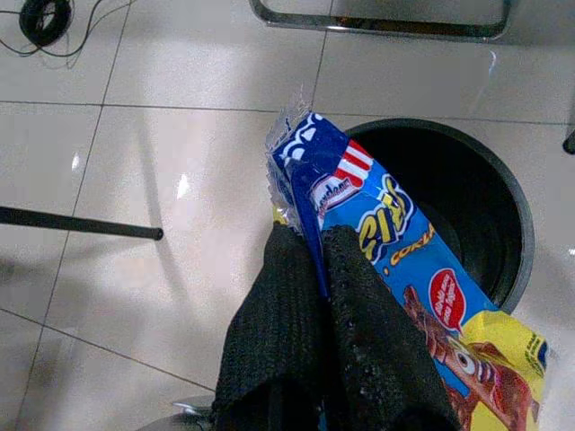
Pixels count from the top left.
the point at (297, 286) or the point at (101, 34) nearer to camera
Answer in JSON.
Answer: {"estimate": "point at (297, 286)"}
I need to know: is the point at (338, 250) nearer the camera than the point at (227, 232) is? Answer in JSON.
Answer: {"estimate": true}
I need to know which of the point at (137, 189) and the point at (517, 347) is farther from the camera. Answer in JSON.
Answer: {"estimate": "point at (137, 189)"}
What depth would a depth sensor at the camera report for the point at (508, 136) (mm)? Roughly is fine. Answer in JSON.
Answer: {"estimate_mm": 606}
